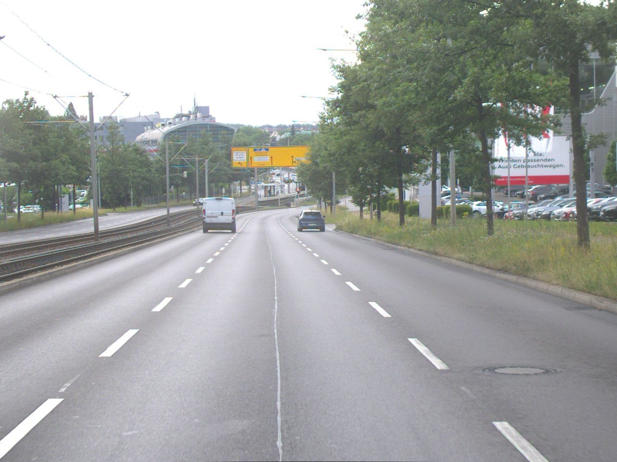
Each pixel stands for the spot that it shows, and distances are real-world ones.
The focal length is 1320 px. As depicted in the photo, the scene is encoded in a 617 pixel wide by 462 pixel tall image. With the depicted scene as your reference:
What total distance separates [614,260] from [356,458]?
59.1 feet

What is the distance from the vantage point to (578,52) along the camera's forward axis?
26493 mm

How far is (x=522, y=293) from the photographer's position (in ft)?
75.7

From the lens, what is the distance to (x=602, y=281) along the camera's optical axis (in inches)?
857

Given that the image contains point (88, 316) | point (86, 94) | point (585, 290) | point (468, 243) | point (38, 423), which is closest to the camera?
point (38, 423)

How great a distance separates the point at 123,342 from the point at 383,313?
5.40m

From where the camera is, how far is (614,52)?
1079 inches

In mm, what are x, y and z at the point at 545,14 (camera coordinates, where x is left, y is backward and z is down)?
(-4723, -26297, -4292)

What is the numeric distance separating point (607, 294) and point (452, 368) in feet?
28.3

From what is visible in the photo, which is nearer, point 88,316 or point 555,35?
point 88,316

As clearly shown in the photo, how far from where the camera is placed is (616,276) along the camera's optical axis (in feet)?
68.8

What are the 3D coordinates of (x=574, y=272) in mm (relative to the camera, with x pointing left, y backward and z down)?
(-4928, -24488, 757)

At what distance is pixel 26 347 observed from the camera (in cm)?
1446

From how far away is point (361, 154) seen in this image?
75043 millimetres

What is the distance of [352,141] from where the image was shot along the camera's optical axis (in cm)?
7524

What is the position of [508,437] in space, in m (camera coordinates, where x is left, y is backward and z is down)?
(-1.33, -8.76, 1.37)

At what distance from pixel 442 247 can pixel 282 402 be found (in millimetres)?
31999

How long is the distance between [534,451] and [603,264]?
17.4m

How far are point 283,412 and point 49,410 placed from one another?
5.78ft

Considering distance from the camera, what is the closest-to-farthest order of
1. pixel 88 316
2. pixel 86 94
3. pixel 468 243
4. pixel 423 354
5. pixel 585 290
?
1. pixel 423 354
2. pixel 88 316
3. pixel 585 290
4. pixel 468 243
5. pixel 86 94

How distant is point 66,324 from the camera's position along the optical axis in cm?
1700

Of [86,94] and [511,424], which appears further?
[86,94]

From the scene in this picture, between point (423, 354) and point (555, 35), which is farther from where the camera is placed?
point (555, 35)
